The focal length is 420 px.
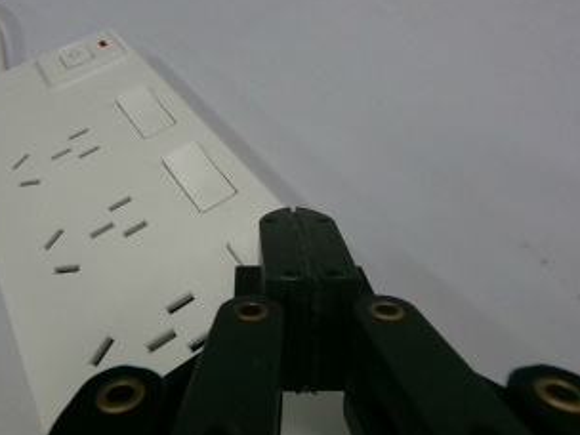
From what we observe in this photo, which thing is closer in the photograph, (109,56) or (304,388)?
(304,388)

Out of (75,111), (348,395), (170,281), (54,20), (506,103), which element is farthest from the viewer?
(54,20)

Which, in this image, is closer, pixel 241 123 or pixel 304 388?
pixel 304 388

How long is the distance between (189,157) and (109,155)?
3.2 centimetres

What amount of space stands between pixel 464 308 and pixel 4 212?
0.153 metres

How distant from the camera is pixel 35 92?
0.172 metres

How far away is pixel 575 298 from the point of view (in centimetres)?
13.2

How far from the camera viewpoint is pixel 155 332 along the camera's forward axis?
10.5cm

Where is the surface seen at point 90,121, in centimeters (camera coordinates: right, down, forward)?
(-7.9, -3.8, 15.8)

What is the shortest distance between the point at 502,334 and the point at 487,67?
0.133 m

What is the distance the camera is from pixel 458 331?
0.419 ft

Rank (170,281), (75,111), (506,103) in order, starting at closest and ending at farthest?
(170,281)
(75,111)
(506,103)

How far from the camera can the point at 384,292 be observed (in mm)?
136

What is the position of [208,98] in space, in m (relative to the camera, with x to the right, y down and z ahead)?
(-0.040, -0.059, 0.201)

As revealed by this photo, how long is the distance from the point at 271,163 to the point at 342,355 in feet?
0.354

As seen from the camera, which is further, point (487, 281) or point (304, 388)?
point (487, 281)

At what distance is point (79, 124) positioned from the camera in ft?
0.514

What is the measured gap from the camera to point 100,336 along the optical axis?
0.105m

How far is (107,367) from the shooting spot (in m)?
0.101

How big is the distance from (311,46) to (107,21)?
13.6 centimetres

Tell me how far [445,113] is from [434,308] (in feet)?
0.304

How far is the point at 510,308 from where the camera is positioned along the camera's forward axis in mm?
131

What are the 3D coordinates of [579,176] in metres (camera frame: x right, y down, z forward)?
(0.106, -0.015, 0.160)
